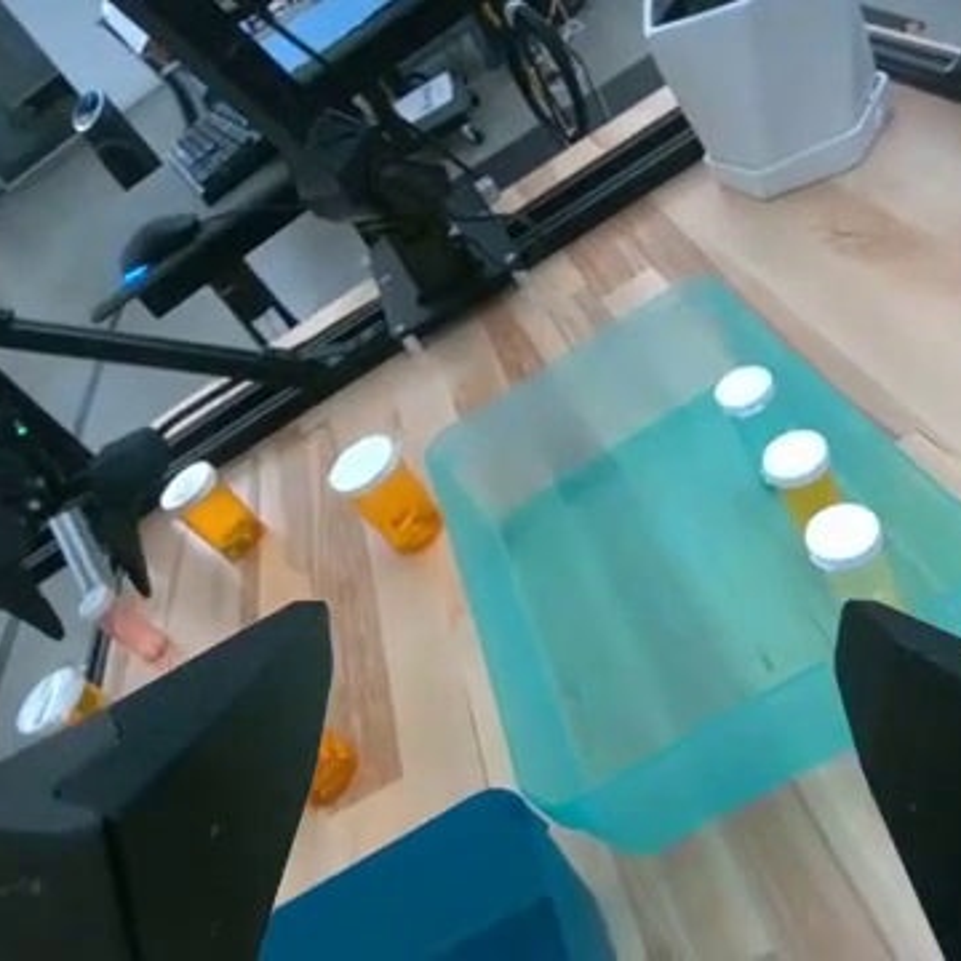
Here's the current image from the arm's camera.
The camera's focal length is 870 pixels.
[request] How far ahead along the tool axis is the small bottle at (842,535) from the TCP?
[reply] Roughly 20.1 cm.
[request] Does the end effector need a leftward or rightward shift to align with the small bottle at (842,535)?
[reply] Easy: right.
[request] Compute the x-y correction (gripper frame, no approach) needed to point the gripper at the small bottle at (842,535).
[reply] It's 11.6 cm to the right and 7.3 cm down.
